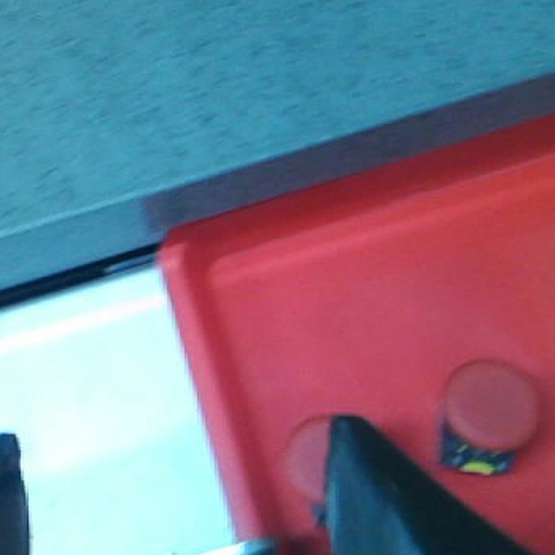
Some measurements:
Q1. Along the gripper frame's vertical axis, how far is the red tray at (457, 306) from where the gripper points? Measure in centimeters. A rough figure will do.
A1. down 9 cm

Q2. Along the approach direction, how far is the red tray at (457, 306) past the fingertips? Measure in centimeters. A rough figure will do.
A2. 28 cm

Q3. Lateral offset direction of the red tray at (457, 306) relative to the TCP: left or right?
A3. right

